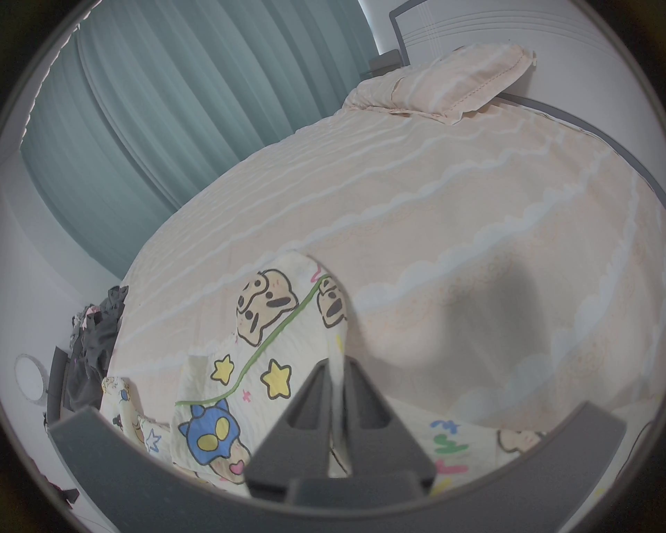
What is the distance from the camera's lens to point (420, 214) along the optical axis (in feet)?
0.421

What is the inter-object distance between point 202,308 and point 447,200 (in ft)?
0.842

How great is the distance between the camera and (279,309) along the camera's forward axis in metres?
0.107

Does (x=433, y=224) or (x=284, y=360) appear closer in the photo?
(x=284, y=360)

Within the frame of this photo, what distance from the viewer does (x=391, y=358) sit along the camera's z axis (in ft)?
0.260

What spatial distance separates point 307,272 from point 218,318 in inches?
4.01

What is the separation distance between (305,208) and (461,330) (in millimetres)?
184

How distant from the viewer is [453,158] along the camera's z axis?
0.154 m

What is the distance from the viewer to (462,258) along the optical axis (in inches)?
3.73

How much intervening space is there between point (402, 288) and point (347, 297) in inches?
1.32

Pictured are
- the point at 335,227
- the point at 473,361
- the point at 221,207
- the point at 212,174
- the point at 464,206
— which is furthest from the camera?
the point at 212,174

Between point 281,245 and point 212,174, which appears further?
point 212,174

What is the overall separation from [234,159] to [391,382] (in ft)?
4.522

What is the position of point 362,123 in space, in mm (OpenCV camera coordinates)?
(76, -358, 372)

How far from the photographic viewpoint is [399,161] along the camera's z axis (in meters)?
0.190

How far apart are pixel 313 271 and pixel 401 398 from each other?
0.293 feet

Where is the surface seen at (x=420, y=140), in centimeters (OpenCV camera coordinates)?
(12.5, -17.8, 20.5)

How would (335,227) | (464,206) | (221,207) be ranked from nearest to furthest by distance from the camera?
1. (464,206)
2. (335,227)
3. (221,207)

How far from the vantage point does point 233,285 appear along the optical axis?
0.542 feet

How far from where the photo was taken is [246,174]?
49.3 cm

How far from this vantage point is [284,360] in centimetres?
9.3

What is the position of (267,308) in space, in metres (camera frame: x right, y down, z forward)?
(-0.040, 0.026, 0.108)

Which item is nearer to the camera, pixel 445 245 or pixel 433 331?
pixel 433 331
